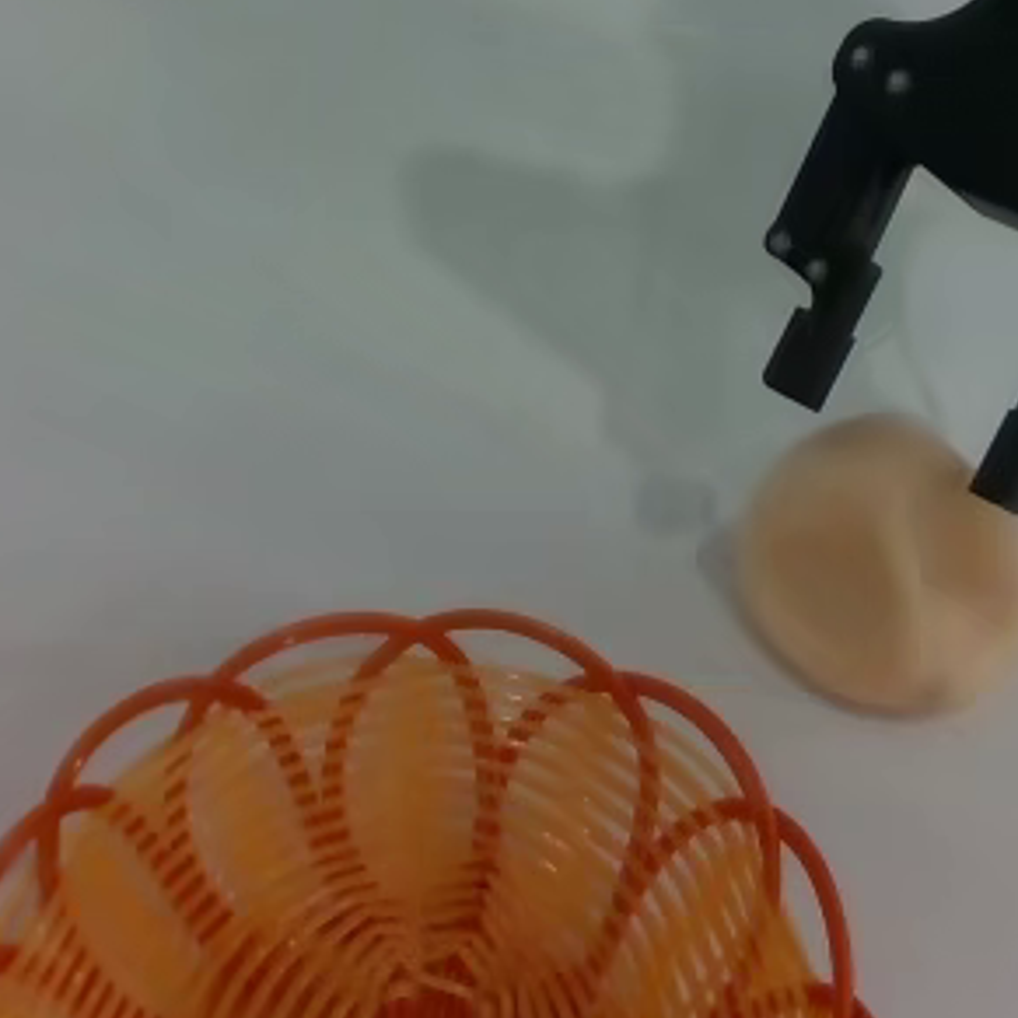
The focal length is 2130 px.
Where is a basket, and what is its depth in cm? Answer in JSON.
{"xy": [407, 858], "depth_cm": 37.0}
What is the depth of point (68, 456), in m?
0.44
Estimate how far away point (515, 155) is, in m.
0.57
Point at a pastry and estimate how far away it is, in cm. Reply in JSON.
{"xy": [883, 575], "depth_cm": 43.9}
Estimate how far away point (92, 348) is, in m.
0.47
